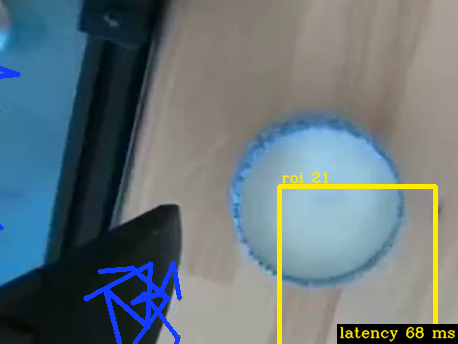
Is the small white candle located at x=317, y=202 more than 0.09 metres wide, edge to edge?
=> No
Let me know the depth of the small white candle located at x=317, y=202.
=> Maybe 0.176 metres.
